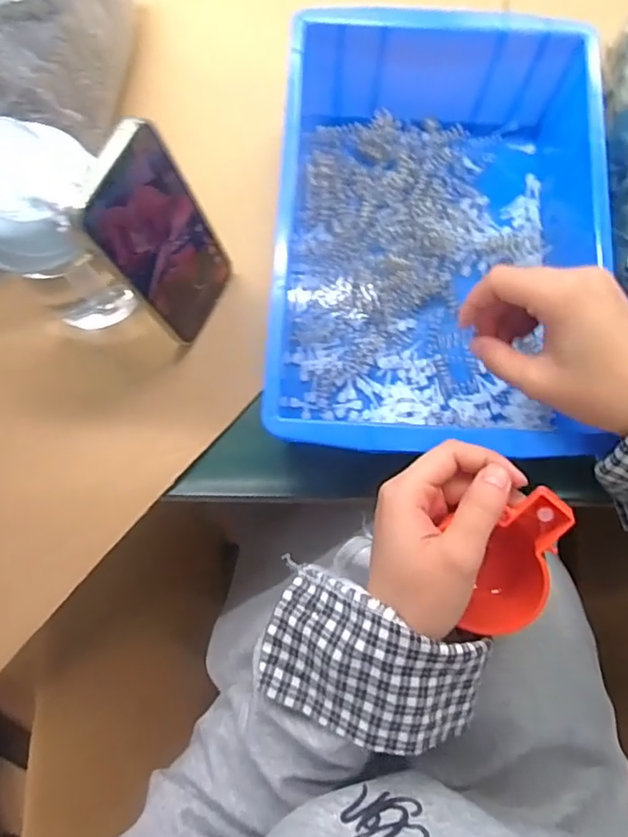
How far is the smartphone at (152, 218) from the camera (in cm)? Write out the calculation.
Edge pixels: (97, 157), (219, 300)
True size parallel to the image plane ≈ 11.7 cm
Size in the image = sqrt((219 - 97)^2 + (300 - 157)^2) = 188 px
Focal length ≈ 570 px
Distance = focal length * true size / size in the image = 570 * 11.7 / 188 = 35.5 cm
